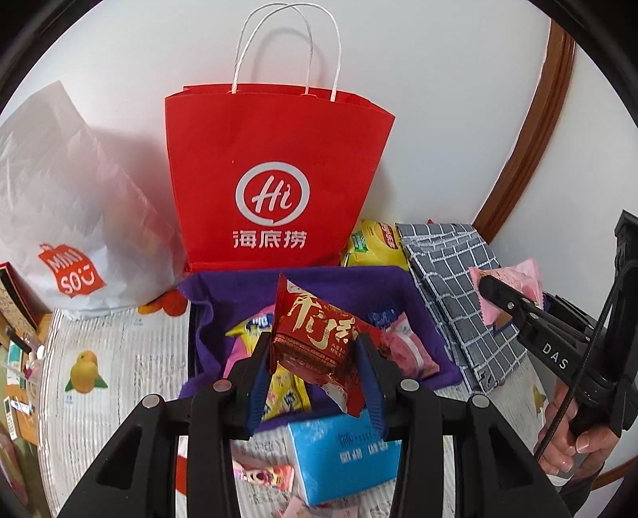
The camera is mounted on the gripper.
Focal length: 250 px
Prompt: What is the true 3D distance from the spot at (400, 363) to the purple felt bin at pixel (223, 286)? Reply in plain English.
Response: The Euclidean distance from the spot at (400, 363) to the purple felt bin at pixel (223, 286) measures 9.9 in.

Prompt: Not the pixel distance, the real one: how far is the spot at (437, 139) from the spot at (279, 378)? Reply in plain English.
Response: A string stretched from the spot at (437, 139) to the spot at (279, 378) would measure 17.9 in.

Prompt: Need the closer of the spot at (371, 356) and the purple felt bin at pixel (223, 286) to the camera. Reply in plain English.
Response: Measured from the camera, the closer of the spot at (371, 356) and the purple felt bin at pixel (223, 286) is the spot at (371, 356).

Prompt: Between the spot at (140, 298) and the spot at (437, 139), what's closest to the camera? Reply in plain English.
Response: The spot at (140, 298) and the spot at (437, 139) differ in depth, and the closer of them is the spot at (140, 298).

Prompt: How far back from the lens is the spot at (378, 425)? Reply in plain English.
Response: From the viewpoint of this photo, the spot at (378, 425) is 2.6 in away.

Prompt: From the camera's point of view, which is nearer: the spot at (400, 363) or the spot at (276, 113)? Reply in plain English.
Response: Measured from the camera, the closer of the spot at (400, 363) and the spot at (276, 113) is the spot at (276, 113).

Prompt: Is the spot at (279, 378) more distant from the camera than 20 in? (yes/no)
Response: no

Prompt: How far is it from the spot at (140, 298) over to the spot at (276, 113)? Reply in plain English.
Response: The actual distance between the spot at (140, 298) and the spot at (276, 113) is close to 11.4 in.

